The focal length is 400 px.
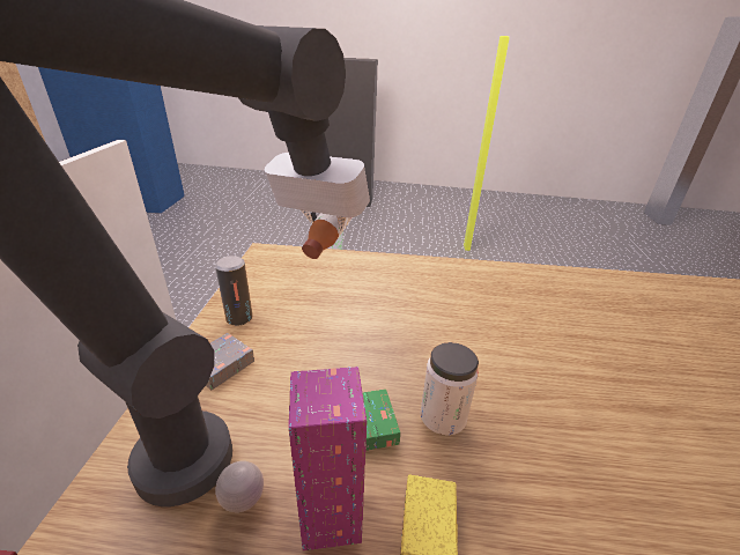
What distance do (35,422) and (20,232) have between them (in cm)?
73.4

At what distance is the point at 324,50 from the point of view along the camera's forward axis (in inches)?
17.72

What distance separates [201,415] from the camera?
0.52m

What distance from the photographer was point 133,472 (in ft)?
1.65

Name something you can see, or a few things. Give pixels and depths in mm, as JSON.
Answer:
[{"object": "ball", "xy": [239, 486], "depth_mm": 473}, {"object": "box", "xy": [228, 359], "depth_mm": 683}, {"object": "can", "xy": [234, 290], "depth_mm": 755}]

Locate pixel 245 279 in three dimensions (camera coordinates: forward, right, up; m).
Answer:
(0.766, -0.236, -0.003)

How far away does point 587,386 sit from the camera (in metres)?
0.69

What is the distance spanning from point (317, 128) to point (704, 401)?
0.76 metres

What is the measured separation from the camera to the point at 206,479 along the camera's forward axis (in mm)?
504

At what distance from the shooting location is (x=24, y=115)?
284mm

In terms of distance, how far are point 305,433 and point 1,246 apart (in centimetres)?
27.3

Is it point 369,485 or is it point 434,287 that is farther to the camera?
point 434,287

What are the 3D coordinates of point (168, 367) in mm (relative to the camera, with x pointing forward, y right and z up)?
(412, -206, -92)

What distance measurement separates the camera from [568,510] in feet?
1.68

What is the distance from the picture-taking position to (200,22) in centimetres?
34.9

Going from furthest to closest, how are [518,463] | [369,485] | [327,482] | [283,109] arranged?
[518,463] > [369,485] > [283,109] > [327,482]

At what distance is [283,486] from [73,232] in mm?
393
